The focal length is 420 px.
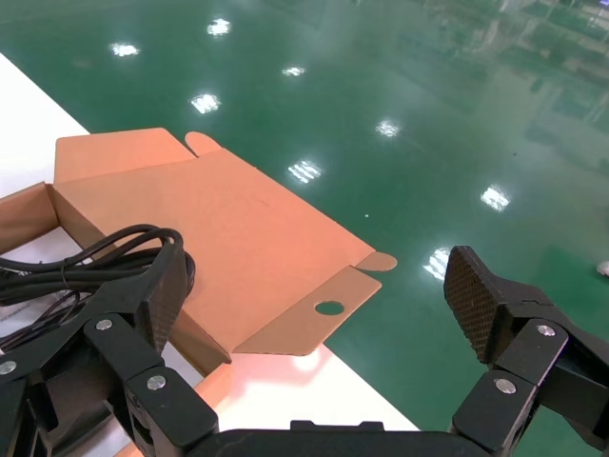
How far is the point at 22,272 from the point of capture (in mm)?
291

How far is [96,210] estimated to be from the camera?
335 millimetres

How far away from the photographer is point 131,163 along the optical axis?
390 mm

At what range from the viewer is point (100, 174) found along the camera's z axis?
365 millimetres

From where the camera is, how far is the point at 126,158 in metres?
0.391

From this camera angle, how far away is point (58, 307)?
1.014 ft

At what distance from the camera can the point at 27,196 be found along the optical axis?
326mm

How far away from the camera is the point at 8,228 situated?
0.326 metres
